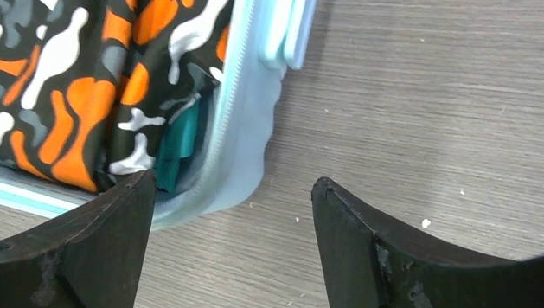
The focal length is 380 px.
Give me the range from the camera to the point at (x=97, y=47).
approx. 20.1 cm
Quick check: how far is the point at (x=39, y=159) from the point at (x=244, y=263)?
approx. 15.0 cm
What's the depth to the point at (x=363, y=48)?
approx. 26.5 cm
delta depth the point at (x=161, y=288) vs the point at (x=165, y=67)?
approx. 8.5 cm
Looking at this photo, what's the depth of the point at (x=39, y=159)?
approx. 19.5 cm
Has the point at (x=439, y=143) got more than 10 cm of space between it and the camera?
yes
